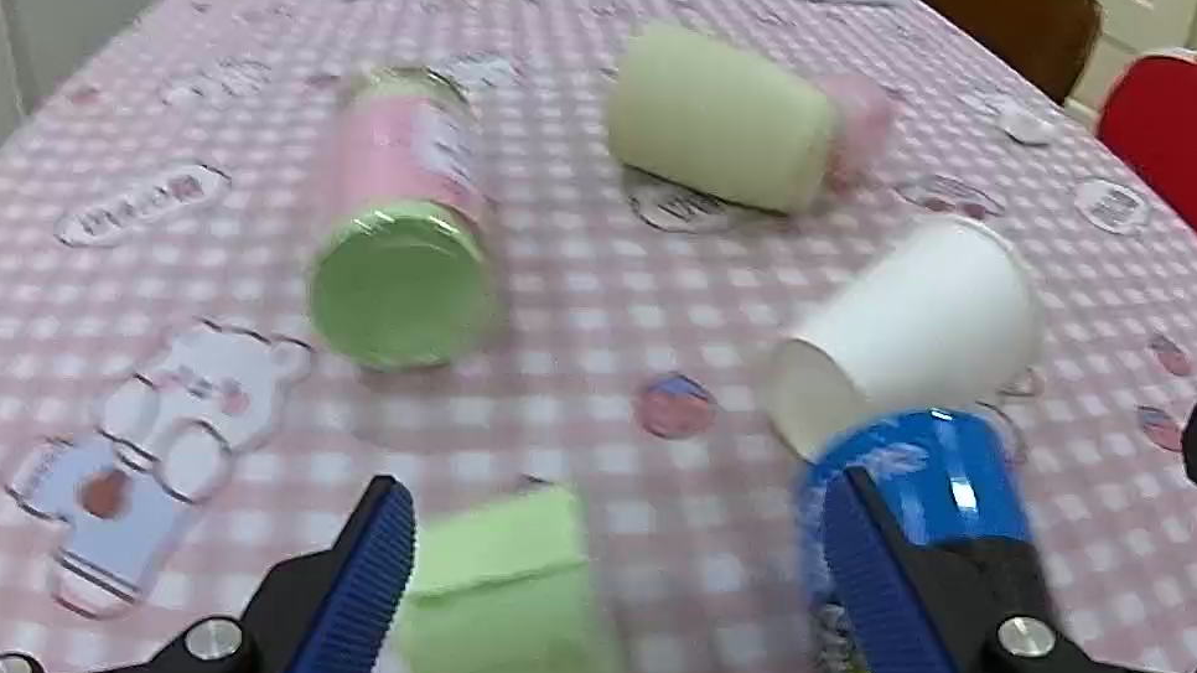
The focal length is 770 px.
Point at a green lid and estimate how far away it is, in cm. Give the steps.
Location: (398, 285)
Edges: (310, 293), (489, 276)
Size in the image = sqrt((489 - 310)^2 + (293 - 276)^2) = 180 px
True size: about 6.2 cm
Distance = focal length * true size / size in the image = 770 * 6.2 / 180 = 26.5 cm
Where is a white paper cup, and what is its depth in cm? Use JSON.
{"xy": [942, 319], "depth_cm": 23.9}
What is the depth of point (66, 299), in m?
0.283
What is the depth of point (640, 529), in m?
0.234
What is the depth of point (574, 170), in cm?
40.8
